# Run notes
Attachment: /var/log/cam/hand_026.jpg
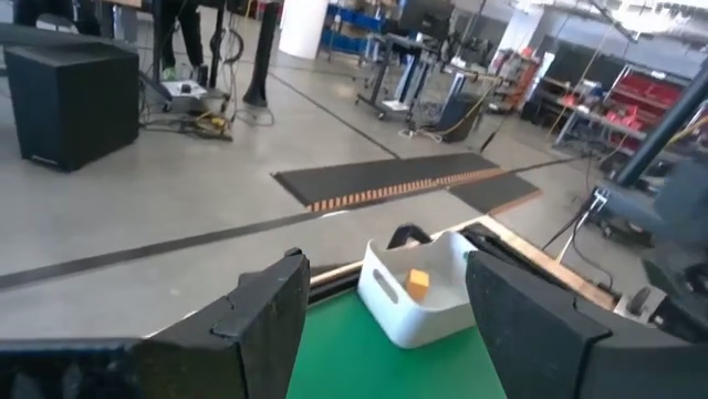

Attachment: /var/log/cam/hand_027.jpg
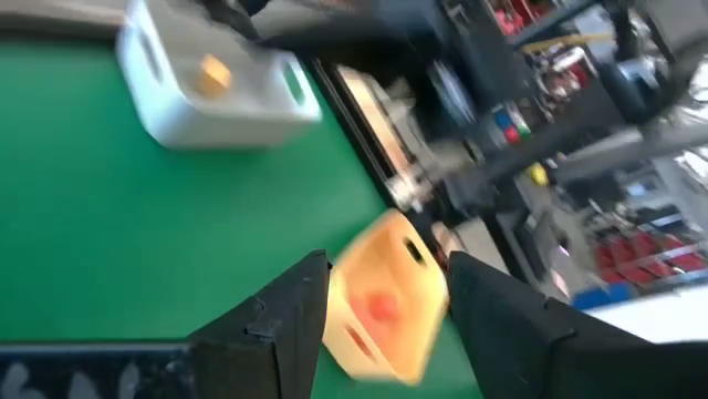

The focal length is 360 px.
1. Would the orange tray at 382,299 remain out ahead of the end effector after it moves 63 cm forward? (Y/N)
N.
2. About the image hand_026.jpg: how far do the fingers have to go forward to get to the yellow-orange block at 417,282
Approx. 36.8 cm.
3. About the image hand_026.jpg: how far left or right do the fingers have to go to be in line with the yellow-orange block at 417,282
Right 7.9 cm.
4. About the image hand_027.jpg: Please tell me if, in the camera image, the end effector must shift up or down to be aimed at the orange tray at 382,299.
Down.
